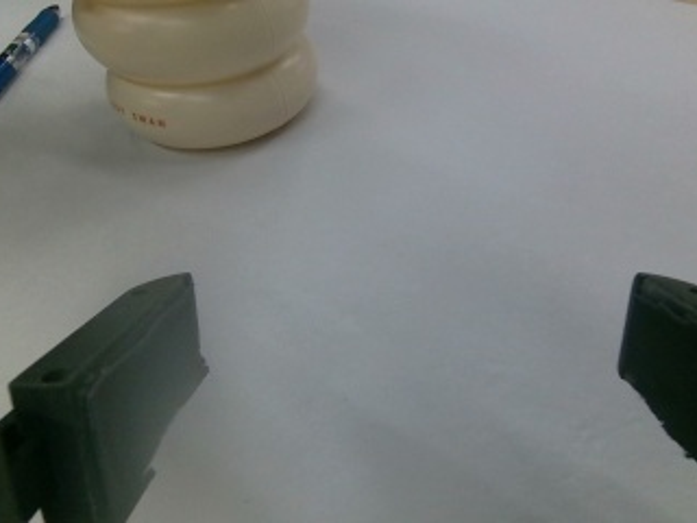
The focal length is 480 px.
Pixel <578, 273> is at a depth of 6.3 inches.
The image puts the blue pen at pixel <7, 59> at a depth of 11.5 inches.
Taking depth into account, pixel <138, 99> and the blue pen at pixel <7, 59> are 6.1 inches apart.
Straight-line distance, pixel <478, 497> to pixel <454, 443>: 0.6 inches.
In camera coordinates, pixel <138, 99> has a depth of 8.1 inches.
